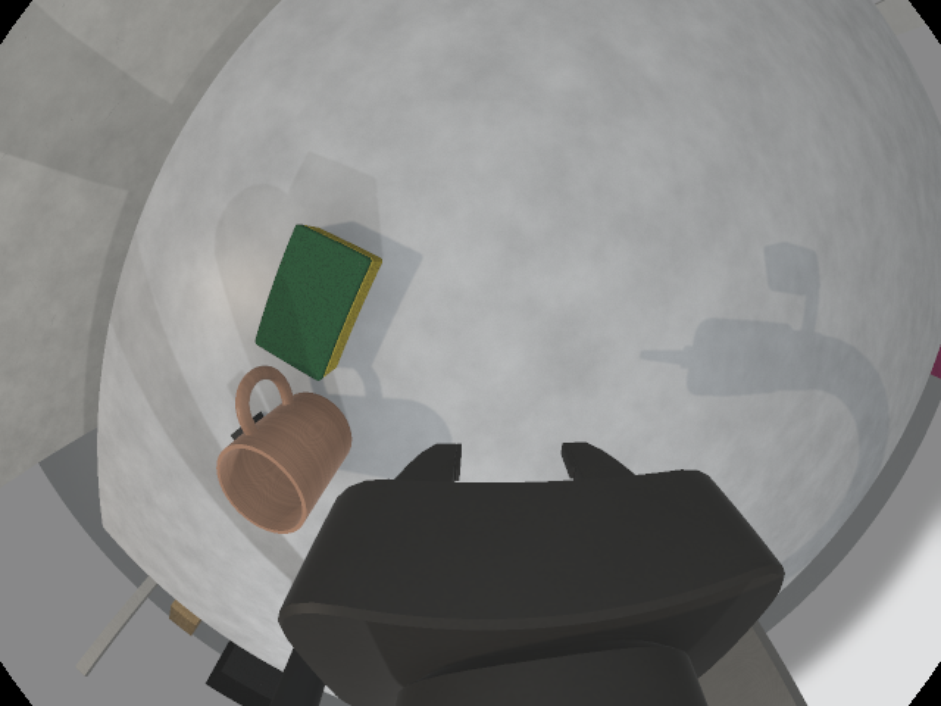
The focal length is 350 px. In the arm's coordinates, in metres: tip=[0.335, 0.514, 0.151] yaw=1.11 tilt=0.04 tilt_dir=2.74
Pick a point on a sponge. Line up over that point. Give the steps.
Sponge: pixel (315, 300)
Spot straight below the gripper: (496, 353)
Offset right in the image ≈ -0.119 m
Offset up in the image ≈ 0.044 m
Image right, in the arm's axes = (cos(yaw), sin(yaw)) = (cos(1.11), sin(1.11)) = (0.445, 0.896)
Image up, in the arm's axes = (-sin(yaw), cos(yaw)) = (-0.896, 0.445)
Move = offset right × image right + offset up × image up = -0.119 × (0.445, 0.896) + 0.044 × (-0.896, 0.445) = (-0.092, -0.087) m
Target = tip + move = (0.335, 0.514) + (-0.092, -0.087) = (0.243, 0.427) m
Length of the move = √((-0.092)² + (-0.087)²) = 0.127 m
Already lined up (within 0.02 m)? 0.127 ≥ 0.02, so no
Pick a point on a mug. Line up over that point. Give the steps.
Mug: pixel (288, 441)
Spot straight below the gripper: (496, 353)
Offset right in the image ≈ -0.133 m
Offset up in the image ≈ -0.040 m
Image right, in the arm's axes = (cos(yaw), sin(yaw)) = (cos(1.11), sin(1.11)) = (0.445, 0.896)
Image up, in the arm's axes = (-sin(yaw), cos(yaw)) = (-0.896, 0.445)
Move = offset right × image right + offset up × image up = -0.133 × (0.445, 0.896) + (-0.040) × (-0.896, 0.445) = (-0.023, -0.137) m
Target = tip + move = (0.335, 0.514) + (-0.023, -0.137) = (0.312, 0.377) m
Length of the move = √((-0.023)² + (-0.137)²) = 0.139 m
Already lined up (within 0.02 m)? 0.139 ≥ 0.02, so no
